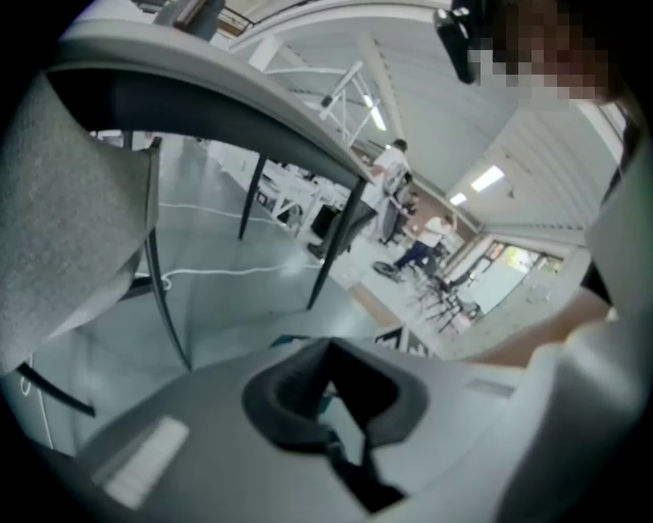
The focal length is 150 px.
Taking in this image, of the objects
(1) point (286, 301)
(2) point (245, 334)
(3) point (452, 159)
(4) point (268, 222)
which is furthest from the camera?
(3) point (452, 159)

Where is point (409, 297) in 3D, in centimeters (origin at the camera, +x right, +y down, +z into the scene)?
(157.4, 69.3, 269.6)

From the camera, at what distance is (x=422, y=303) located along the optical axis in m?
2.848

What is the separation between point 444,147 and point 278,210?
12.380 ft

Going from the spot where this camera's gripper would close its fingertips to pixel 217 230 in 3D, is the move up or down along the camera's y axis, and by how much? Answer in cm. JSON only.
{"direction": "up", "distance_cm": 27.5}

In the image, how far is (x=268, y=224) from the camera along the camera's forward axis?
1.351 metres

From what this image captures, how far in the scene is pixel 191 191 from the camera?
3.587ft

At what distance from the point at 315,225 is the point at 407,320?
205.7 centimetres

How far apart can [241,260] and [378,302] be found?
150.6 cm

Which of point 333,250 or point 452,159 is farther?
point 452,159

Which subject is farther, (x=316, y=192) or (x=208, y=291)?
(x=316, y=192)

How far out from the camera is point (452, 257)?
4954 mm

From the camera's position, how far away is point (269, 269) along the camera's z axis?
941mm

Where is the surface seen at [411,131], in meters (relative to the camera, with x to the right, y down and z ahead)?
(1.994, -3.089, 2.710)

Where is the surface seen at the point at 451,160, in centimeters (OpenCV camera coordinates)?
(293.1, -238.4, 264.7)

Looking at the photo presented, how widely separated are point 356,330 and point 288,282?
52.9 centimetres

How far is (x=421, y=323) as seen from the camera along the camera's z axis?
2.237 metres

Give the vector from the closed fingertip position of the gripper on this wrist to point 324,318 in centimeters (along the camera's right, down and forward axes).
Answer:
(-2.2, 28.1, 76.5)

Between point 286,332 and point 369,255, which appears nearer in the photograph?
point 286,332

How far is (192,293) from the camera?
0.558 meters

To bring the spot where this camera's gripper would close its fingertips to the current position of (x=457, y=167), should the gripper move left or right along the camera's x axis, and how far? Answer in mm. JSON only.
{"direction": "right", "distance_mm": 3113}

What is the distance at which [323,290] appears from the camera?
105.0cm

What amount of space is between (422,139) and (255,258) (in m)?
4.356

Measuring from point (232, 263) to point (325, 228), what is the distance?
173.4cm

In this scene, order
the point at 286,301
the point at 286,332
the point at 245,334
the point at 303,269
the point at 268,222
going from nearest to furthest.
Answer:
the point at 245,334
the point at 286,332
the point at 286,301
the point at 303,269
the point at 268,222

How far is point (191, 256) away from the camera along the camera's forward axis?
2.230 feet

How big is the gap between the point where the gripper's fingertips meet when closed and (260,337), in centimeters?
64.5
